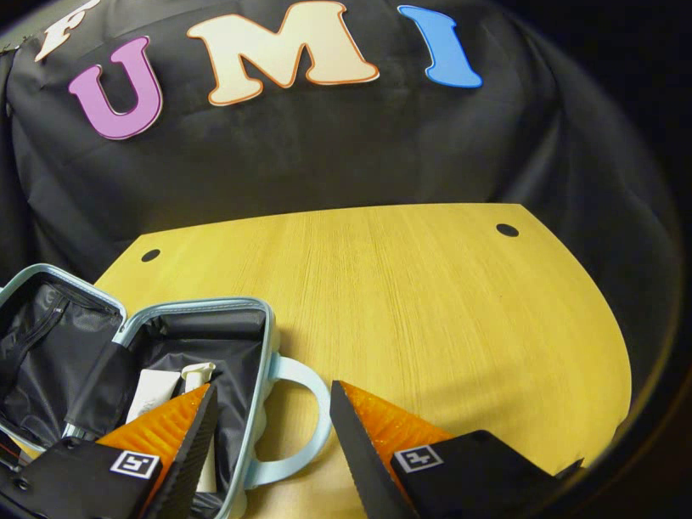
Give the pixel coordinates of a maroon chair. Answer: I don't see any maroon chair in this image.
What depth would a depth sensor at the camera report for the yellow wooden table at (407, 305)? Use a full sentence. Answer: The range from the camera to the yellow wooden table at (407, 305) is 390 millimetres.
